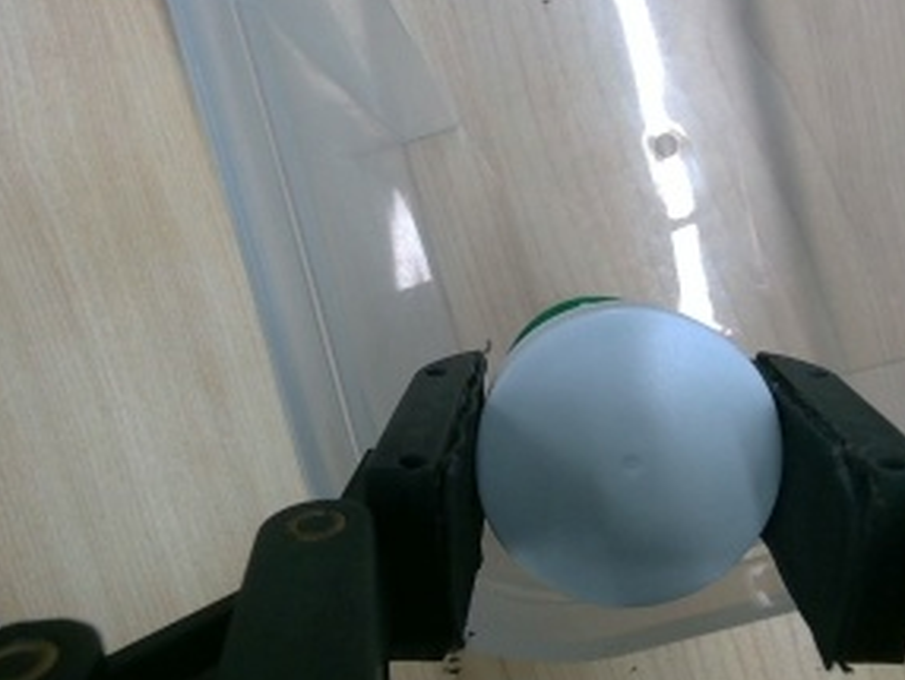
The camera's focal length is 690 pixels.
Prompt: Direction check: does moving the white cap at (628, 444) to the white container at (897, 175) mean going left or right in the image?
Response: Right

Prompt: Does moving the white cap at (628, 444) to where the white container at (897, 175) is mean moving it farther from the camera or closer to the camera?
Response: Farther

Prompt: Does the white cap at (628, 444) come in wider than 5.6 centimetres? Reply YES or NO.
Response: NO

